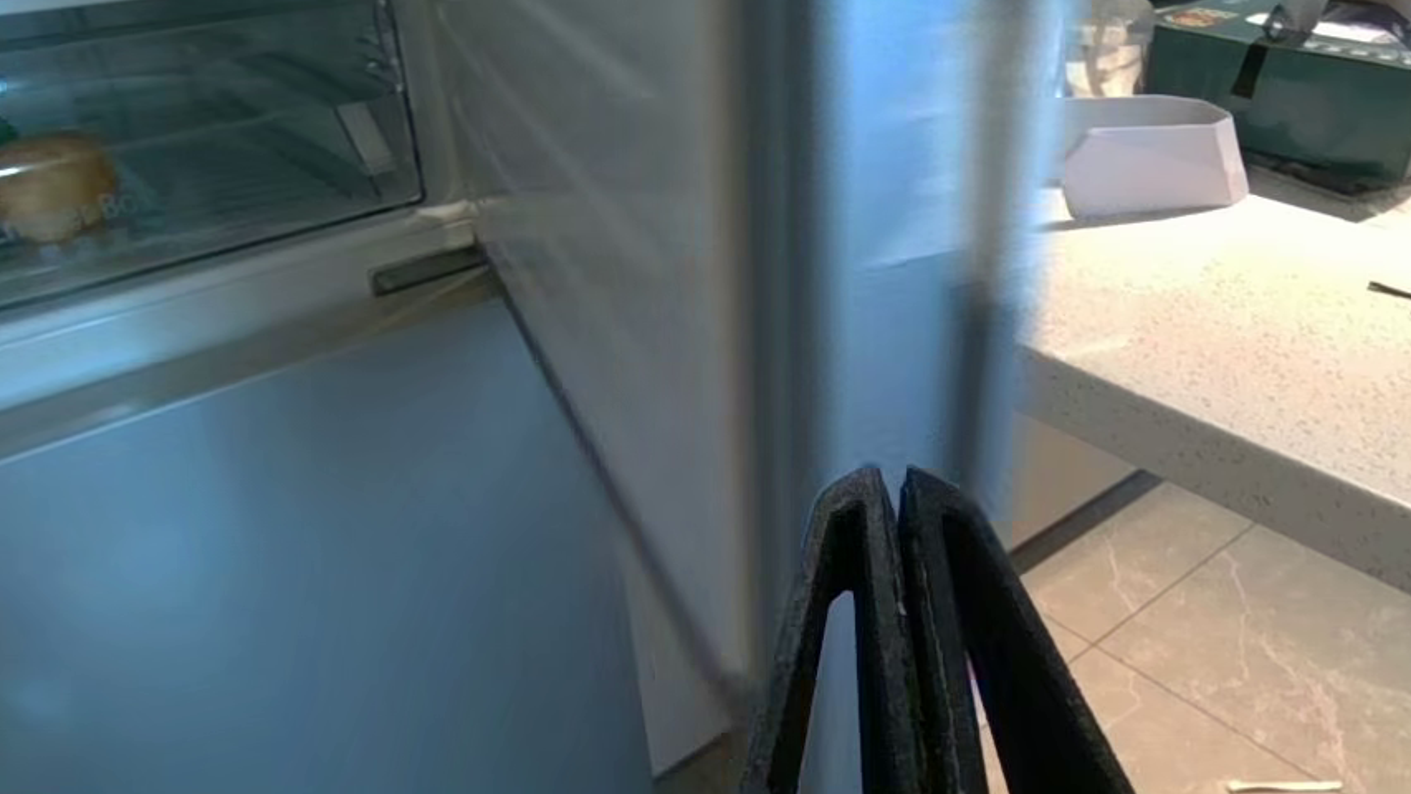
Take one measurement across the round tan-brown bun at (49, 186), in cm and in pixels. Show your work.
True size ≈ 6.6 cm
Endpoints: (40, 134), (60, 242)
Size in pixels = sqrt((60 - 40)^2 + (242 - 134)^2) = 110 px
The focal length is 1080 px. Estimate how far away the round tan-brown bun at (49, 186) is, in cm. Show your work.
Distance from the camera = focal length * true size / size in pixels = 1080 * 6.6 / 110 = 64.8 cm
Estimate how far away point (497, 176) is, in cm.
68.3
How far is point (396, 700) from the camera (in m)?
0.886
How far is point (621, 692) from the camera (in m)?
1.072
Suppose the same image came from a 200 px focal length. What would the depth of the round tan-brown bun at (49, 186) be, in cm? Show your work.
Distance from the camera = focal length * true size / size in pixels = 200 * 6.6 / 110 = 12.0 cm
